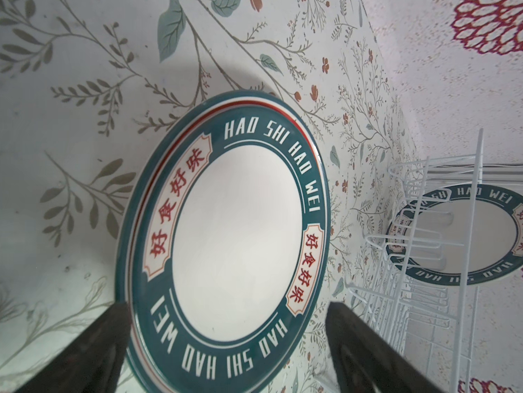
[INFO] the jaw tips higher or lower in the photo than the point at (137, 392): higher
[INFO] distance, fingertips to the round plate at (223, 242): 7.8 centimeters
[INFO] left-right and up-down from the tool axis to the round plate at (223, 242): left: 0.2 centimeters, then down: 2.6 centimeters
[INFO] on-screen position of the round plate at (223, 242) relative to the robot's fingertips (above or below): above
